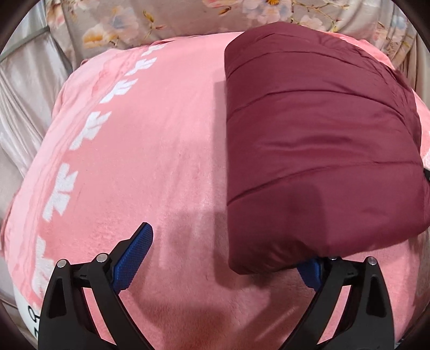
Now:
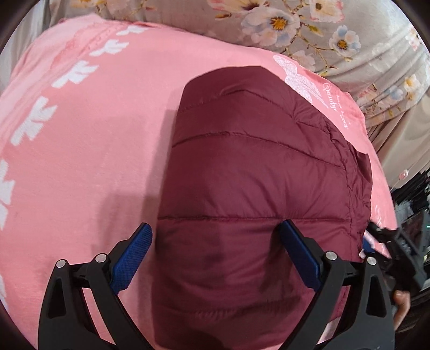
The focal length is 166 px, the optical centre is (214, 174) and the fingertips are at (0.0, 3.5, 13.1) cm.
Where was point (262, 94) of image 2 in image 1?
[289, 34]
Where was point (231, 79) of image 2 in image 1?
[259, 32]
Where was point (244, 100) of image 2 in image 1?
[277, 43]
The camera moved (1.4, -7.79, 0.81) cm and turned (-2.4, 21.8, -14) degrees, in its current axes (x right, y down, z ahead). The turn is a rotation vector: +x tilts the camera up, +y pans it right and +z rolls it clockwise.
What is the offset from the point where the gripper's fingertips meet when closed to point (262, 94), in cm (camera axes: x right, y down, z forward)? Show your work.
In image 1: (289, 34)
Lens distortion: too large to triangulate
Depth: about 14.9 cm
Right of the camera: about 4.8 cm
Down from the camera: about -8.1 cm
Offset = (right, down, depth) - fingertips = (4.8, -8.1, 14.9) - (0.0, 3.5, 13.1) = (4.8, -11.6, 1.8) cm
Between the fingers? no
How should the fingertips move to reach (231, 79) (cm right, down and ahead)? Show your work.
In image 1: (259, 32)
Lens distortion: too large to triangulate
Depth: about 16.1 cm
Right of the camera: about 1.9 cm
Down from the camera: about -10.5 cm
Offset = (right, down, depth) - fingertips = (1.9, -10.5, 16.1) - (0.0, 3.5, 13.1) = (1.9, -14.0, 3.0) cm
Between the fingers? no
